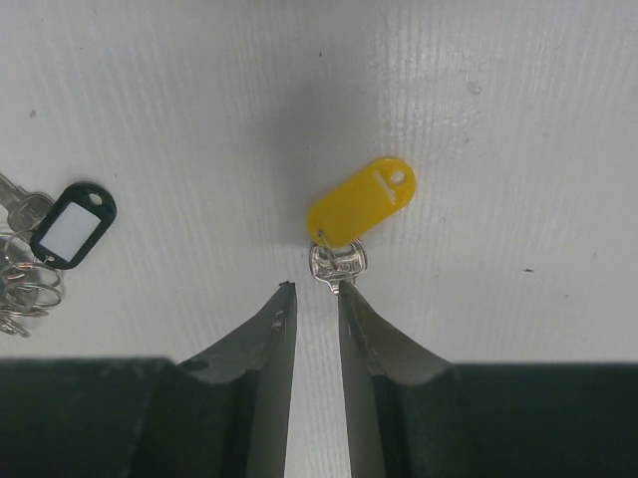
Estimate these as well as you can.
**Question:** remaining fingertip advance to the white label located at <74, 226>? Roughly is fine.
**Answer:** 3 cm

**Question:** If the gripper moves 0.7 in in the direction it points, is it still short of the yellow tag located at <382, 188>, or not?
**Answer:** yes

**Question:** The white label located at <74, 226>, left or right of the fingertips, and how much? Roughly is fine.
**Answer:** 11 cm left

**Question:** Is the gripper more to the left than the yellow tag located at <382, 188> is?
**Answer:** yes

